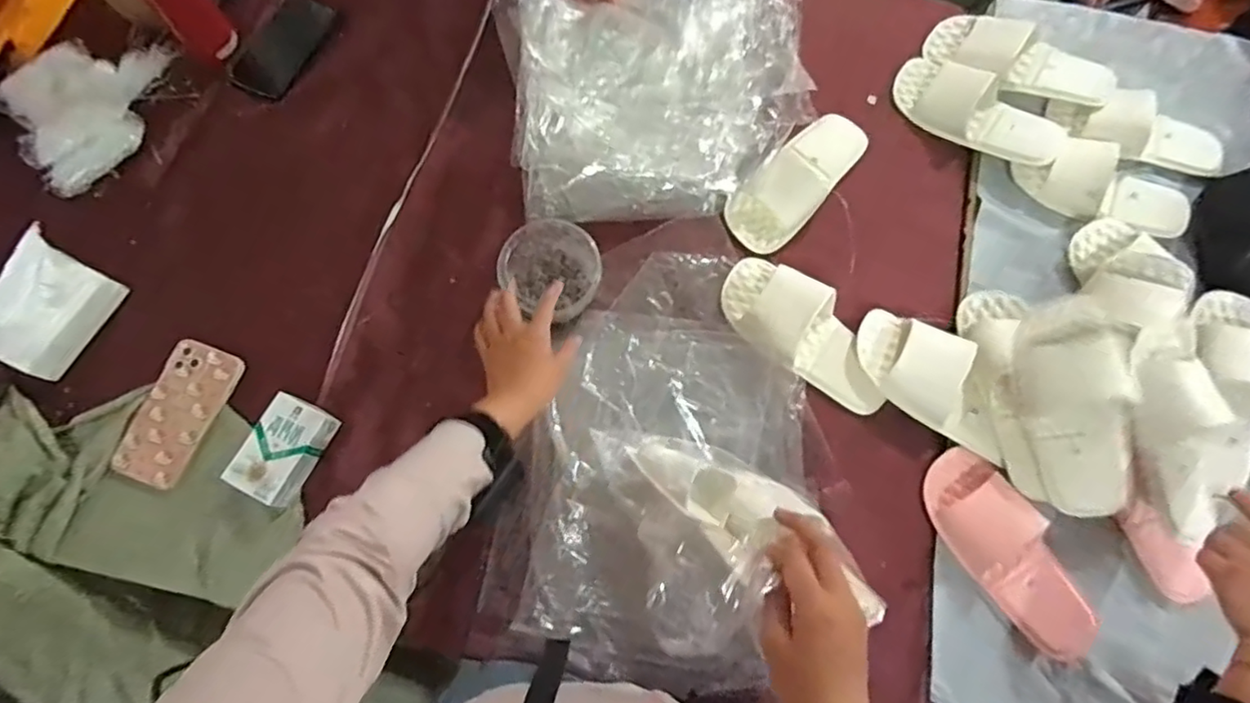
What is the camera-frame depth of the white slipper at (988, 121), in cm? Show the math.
Opposite edges: (893, 80), (1066, 141)
Actual size across the line of sight ≈ 24.6 cm
Size in pixels = √((1066 - 893)² + (141 - 80)²) = 183 px
Focal length ≈ 620 px
Distance = focal length · actual size / size in pixels = 620 · 24.6 / 183 = 83.3 cm
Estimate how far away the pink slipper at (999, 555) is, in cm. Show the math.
Opposite edges: (933, 462), (1092, 642)
Actual size across the line of sight ≈ 27.1 cm
Size in pixels = √((1092 - 933)² + (642 - 462)²) = 240 px
Distance = focal length · actual size / size in pixels = 620 · 27.1 / 240 = 70.0 cm
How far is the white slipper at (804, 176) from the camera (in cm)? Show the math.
Opposite edges: (737, 240), (855, 123)
Actual size across the line of sight ≈ 21.4 cm
Size in pixels = √((855 - 737)² + (240 - 123)²) = 166 px
Distance = focal length · actual size / size in pixels = 620 · 21.4 / 166 = 79.9 cm
